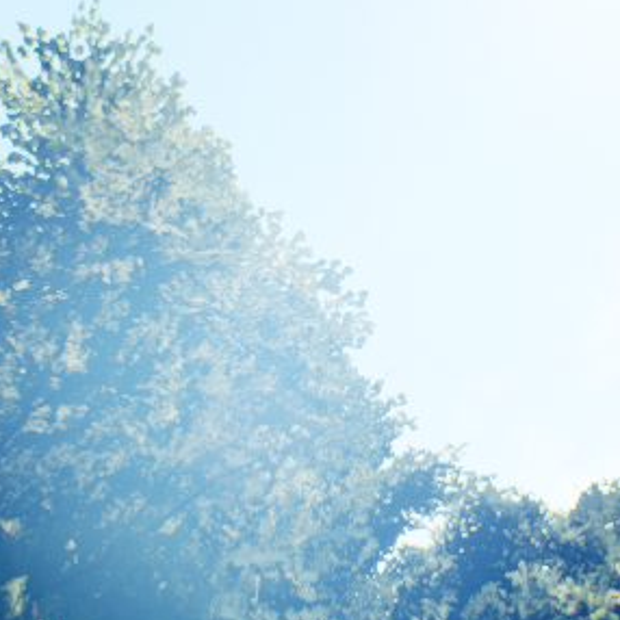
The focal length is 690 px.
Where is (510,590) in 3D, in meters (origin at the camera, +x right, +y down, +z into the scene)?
(16.49, 22.91, 55.94)

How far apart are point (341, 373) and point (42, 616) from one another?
65.3ft

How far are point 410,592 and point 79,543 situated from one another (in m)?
29.9

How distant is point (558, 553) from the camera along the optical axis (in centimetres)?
5937

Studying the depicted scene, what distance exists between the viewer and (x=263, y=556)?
15.9 metres

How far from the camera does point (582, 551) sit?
205 feet

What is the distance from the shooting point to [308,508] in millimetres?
15184

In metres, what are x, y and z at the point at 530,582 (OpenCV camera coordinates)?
(17.10, 21.00, 52.83)

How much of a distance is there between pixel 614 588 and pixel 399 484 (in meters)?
31.1

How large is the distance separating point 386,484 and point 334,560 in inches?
713

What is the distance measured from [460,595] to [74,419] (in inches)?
1974

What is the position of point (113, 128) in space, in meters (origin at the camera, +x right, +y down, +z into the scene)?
(-3.89, -3.63, 14.12)

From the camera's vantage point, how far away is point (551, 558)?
61.1 metres

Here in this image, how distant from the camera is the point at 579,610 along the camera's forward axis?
150 ft

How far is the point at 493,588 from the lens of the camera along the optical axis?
5174 centimetres

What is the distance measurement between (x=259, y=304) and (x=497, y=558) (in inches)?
1820

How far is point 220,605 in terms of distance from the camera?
17.9m

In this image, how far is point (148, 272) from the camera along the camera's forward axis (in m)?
27.3
